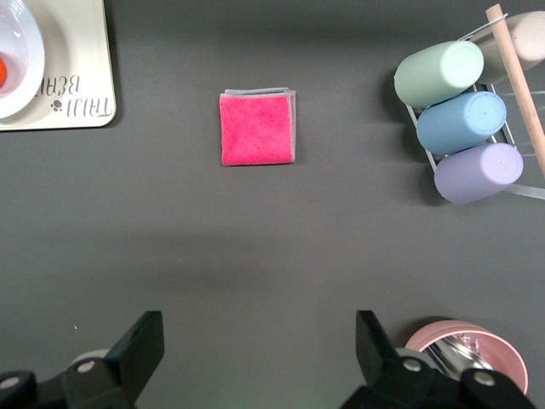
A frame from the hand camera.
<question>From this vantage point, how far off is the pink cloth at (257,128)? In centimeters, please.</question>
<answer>53 cm</answer>
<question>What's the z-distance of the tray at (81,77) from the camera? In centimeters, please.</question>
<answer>55 cm</answer>
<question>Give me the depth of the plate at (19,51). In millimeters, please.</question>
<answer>543 mm</answer>
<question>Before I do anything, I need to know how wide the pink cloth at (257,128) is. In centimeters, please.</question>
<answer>12 cm</answer>
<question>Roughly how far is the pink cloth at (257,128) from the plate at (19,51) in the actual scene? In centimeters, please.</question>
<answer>42 cm</answer>
